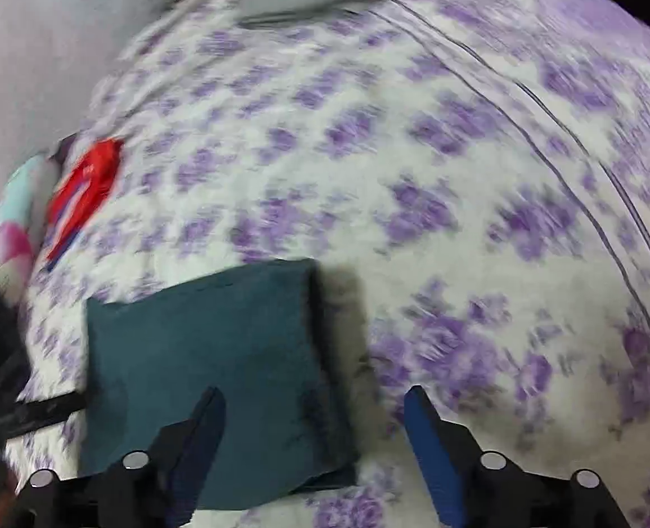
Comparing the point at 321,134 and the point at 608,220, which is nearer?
the point at 608,220

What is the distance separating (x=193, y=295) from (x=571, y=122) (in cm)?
28.5

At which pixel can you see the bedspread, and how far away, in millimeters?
[510,287], 160 millimeters

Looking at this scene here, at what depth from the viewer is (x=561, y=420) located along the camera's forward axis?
0.382 ft

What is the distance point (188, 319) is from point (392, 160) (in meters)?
0.175

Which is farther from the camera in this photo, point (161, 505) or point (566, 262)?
point (566, 262)

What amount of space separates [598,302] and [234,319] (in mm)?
199

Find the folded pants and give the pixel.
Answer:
(213,361)

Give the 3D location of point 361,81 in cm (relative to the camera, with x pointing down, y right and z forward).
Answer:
(-17.6, 3.5, 30.0)

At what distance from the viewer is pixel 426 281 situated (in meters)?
0.184

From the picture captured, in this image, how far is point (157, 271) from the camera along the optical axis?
12.09 inches

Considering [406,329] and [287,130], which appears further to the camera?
[287,130]

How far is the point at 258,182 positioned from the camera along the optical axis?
11.52 inches

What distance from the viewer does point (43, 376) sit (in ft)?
1.176

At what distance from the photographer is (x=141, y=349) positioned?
0.225 metres

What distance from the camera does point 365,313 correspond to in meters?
0.191

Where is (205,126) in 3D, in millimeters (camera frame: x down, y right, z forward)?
(-177, -148, 400)

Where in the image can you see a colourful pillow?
[15, 225]

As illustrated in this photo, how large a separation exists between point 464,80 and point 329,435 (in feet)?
0.913

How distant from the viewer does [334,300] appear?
0.667 ft
